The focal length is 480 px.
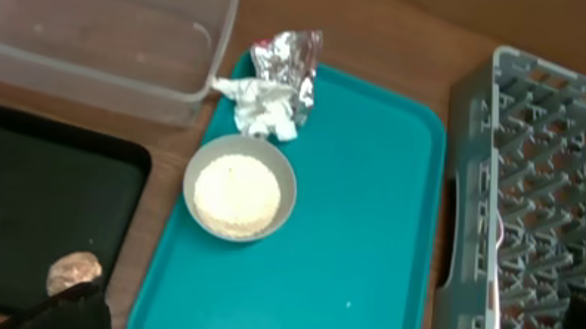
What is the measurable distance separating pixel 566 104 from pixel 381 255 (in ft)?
1.245

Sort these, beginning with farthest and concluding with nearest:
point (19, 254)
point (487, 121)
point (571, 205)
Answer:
point (571, 205)
point (487, 121)
point (19, 254)

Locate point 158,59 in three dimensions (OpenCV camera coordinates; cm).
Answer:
(-16.6, -13.2, 61.0)

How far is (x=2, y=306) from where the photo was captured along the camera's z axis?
18.84 inches

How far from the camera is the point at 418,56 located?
0.717 meters

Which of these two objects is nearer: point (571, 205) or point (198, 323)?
point (198, 323)

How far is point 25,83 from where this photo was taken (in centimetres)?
54.4

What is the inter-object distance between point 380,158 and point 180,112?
10.26 inches

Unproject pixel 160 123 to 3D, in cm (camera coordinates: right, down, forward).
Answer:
(-15.5, -5.0, 58.1)

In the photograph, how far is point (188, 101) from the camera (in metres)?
0.497

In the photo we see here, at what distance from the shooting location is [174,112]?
1.773 ft

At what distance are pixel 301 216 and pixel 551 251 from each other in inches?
13.65

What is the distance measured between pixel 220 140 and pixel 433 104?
32.7 centimetres

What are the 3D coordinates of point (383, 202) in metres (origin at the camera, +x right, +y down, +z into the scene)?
(0.116, 0.048, 0.608)

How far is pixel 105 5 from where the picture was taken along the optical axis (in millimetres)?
622

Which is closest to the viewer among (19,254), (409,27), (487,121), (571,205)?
(19,254)

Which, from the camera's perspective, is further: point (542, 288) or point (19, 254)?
point (542, 288)

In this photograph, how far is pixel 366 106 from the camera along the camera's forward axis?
2.154 ft

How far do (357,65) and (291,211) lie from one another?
26.8 centimetres

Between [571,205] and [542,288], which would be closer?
[542,288]

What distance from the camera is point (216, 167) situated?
0.561 metres

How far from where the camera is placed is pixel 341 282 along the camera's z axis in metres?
0.558

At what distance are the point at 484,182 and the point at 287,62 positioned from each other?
28.4 centimetres
